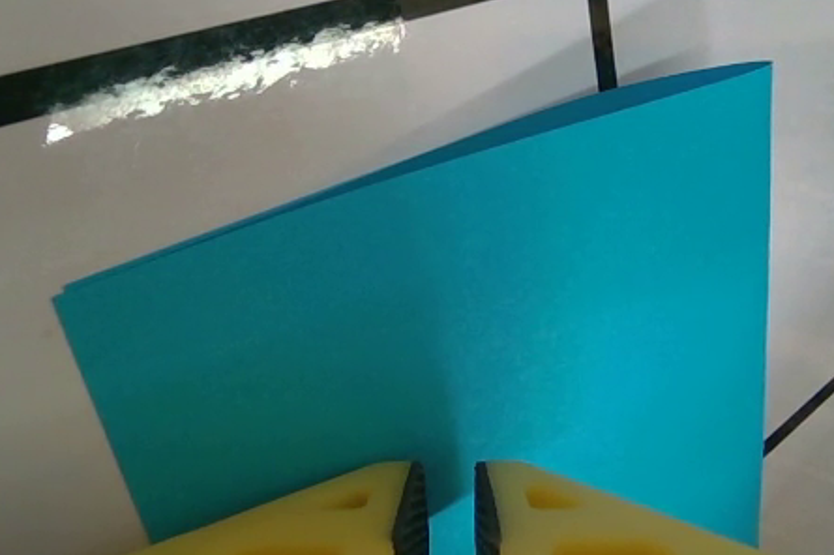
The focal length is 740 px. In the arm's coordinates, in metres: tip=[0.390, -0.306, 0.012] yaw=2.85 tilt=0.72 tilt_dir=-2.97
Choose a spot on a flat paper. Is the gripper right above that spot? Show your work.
Flat paper: at (461, 274)
Where the gripper would land: (442, 490)
Offset right in the picture ~ 0.002 m
Offset up in the picture ~ 0.029 m
Picture right, in the arm's axes = (cos(yaw), sin(yaw)) = (cos(2.85), sin(2.85)) = (-0.958, 0.287)
Picture up, in the arm's axes = (-sin(yaw), cos(yaw)) = (-0.287, -0.958)
Move = offset right * picture right + offset up * picture up = 0.002 * (-0.958, 0.287) + 0.029 * (-0.287, -0.958) = (-0.010, -0.027) m
New position = tip + move = (0.390, -0.306) + (-0.010, -0.027) = (0.380, -0.333) m
Distance to move = sqrt((-0.010)**2 + (-0.027)**2) = 0.029 m
Lined up (within 0.02 m)? 0.029 >= 0.02, so no
